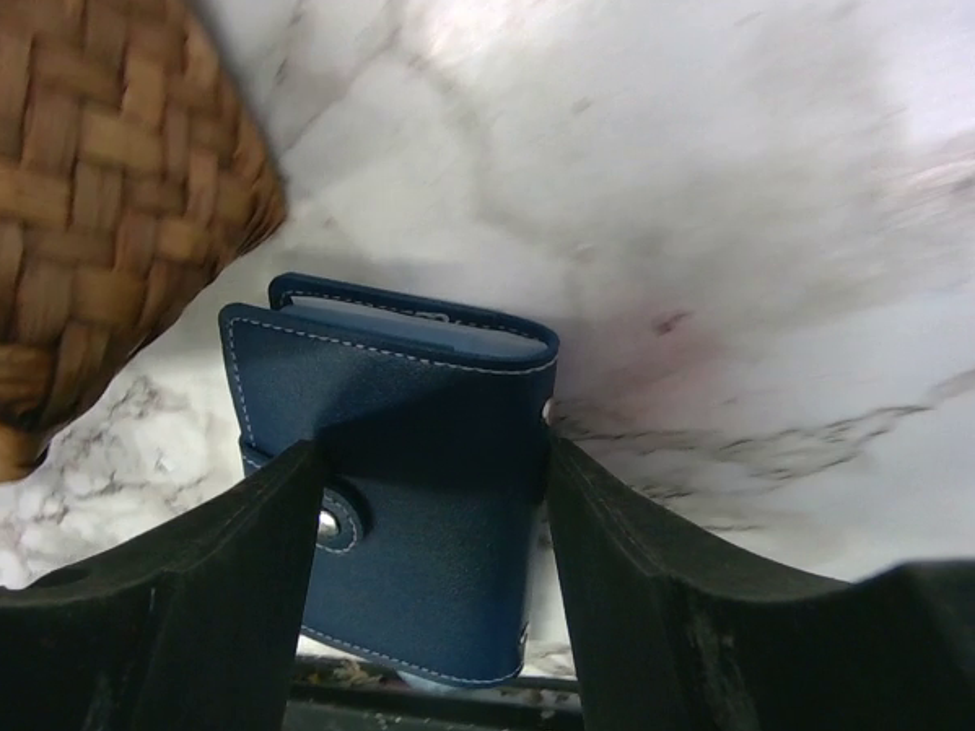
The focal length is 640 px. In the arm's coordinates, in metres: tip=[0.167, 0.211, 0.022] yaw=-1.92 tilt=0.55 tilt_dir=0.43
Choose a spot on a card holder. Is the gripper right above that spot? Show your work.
Card holder: pixel (424, 393)
Where the gripper would land: (432, 455)
Error right in the picture ~ 0.002 m
Error up in the picture ~ 0.021 m
Picture right, in the arm's axes = (cos(yaw), sin(yaw)) = (cos(-1.92), sin(-1.92)) = (-0.342, -0.940)
Picture up, in the arm's axes = (-sin(yaw), cos(yaw)) = (0.940, -0.342)
Move = error right * picture right + error up * picture up = 0.002 * (-0.342, -0.940) + 0.021 * (0.940, -0.342) = (0.019, -0.009) m
Target = tip + move = (0.167, 0.211) + (0.019, -0.009) = (0.186, 0.202) m
Distance to move = sqrt(0.019**2 + (-0.009)**2) = 0.021 m
Lined up (within 0.02 m)? 0.021 >= 0.02, so no
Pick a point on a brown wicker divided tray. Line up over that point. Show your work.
Brown wicker divided tray: pixel (104, 176)
Where the gripper would land: (432, 455)
Error right in the picture ~ -0.038 m
Error up in the picture ~ 0.068 m
Picture right, in the arm's axes = (cos(yaw), sin(yaw)) = (cos(-1.92), sin(-1.92)) = (-0.342, -0.940)
Picture up, in the arm's axes = (-sin(yaw), cos(yaw)) = (0.940, -0.342)
Move = error right * picture right + error up * picture up = -0.038 * (-0.342, -0.940) + 0.068 * (0.940, -0.342) = (0.077, 0.012) m
Target = tip + move = (0.167, 0.211) + (0.077, 0.012) = (0.244, 0.223) m
Distance to move = sqrt(0.077**2 + 0.012**2) = 0.078 m
Lined up before moving (within 0.02 m)? 0.078 >= 0.02, so no
